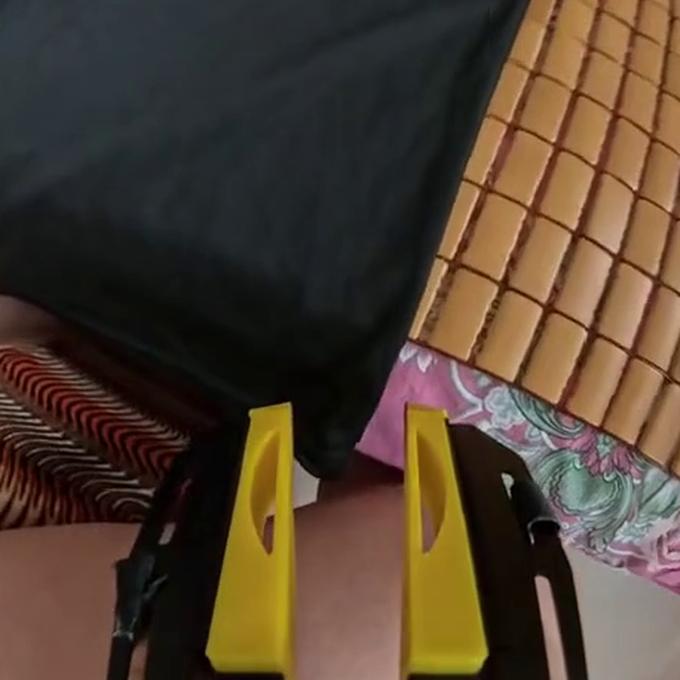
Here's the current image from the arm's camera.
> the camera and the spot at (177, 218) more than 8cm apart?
yes
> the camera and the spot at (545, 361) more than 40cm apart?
no
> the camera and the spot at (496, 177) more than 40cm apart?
no
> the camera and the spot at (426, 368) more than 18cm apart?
yes
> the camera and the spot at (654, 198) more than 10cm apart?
yes
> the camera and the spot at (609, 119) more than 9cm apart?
yes
